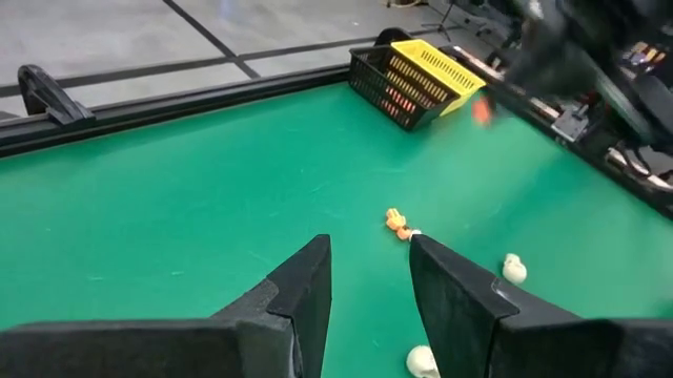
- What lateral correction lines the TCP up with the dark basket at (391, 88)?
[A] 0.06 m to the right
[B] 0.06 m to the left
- A
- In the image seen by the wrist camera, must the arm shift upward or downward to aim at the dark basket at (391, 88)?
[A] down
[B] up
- B
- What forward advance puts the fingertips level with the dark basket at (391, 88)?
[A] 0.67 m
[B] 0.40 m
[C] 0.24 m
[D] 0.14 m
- B
